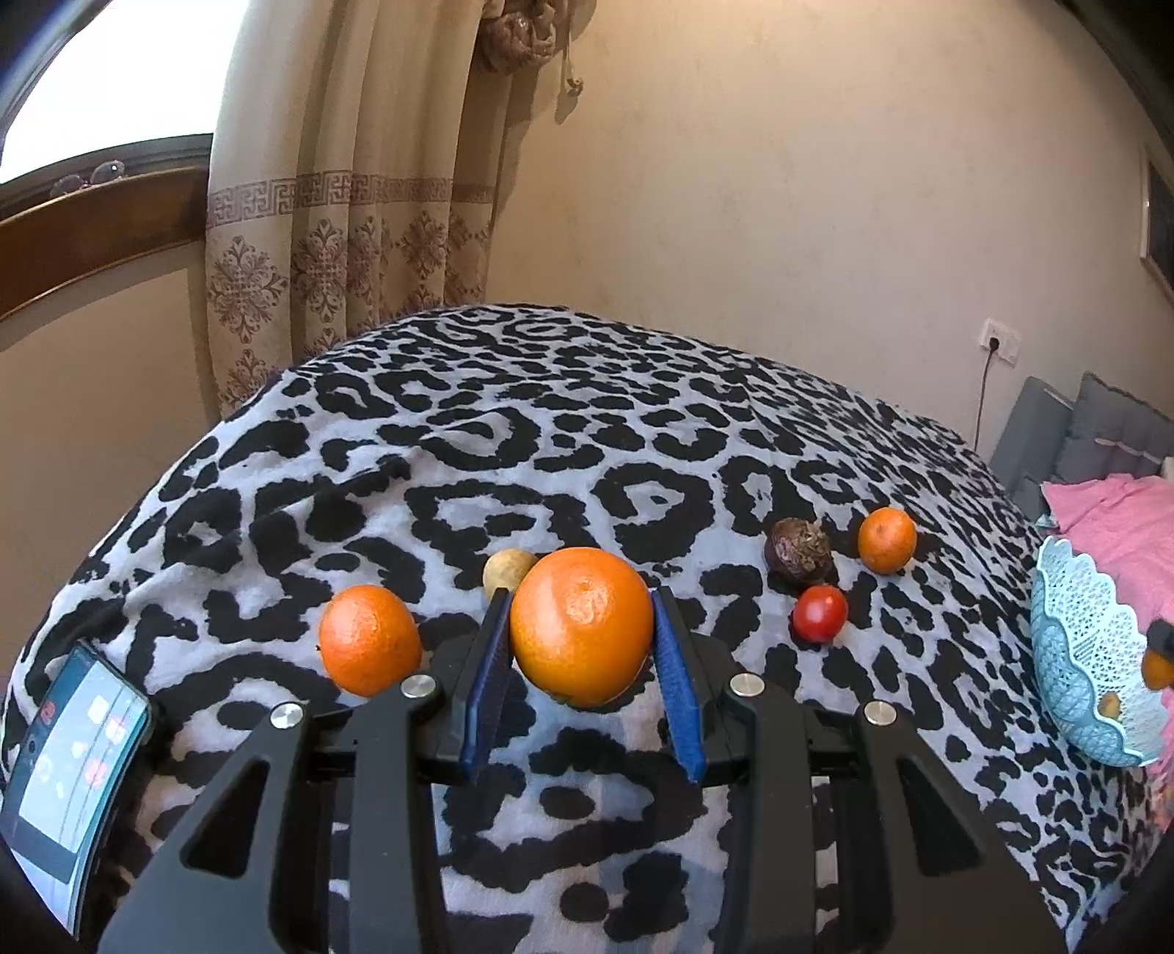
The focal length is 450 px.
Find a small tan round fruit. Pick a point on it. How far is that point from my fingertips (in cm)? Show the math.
Where the fingertips would meet: pixel (580, 602), depth ≈ 13.1 cm
Small tan round fruit: pixel (507, 568), depth ≈ 17.1 cm
Ahead = object depth − fingertip depth = 17.1 − 13.1 = 4.0 cm
Right of the fingertips ≈ -2.8 cm
Down from the fingertips ≈ -0.2 cm
Straight-line distance = √(ahead² + right² + down²) = √(4.0² + (-2.8)² + (-0.2)²) = 4.9 cm
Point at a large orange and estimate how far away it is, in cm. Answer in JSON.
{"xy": [886, 541], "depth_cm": 22.1}
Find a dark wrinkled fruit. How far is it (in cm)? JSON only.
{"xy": [797, 544], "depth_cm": 21.4}
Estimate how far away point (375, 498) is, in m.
0.206
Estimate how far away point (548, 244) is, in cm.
110.7
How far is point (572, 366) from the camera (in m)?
0.385
